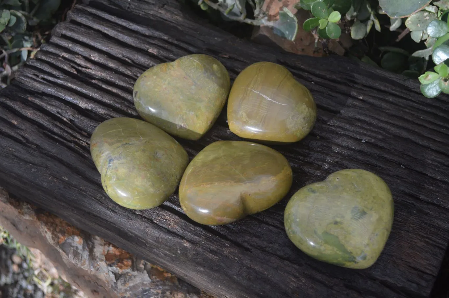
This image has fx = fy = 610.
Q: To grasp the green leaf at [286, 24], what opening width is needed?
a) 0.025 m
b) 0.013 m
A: a)
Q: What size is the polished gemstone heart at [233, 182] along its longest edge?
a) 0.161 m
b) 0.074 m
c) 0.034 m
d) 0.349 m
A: b)
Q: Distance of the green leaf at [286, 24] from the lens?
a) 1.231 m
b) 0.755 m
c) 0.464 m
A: c)
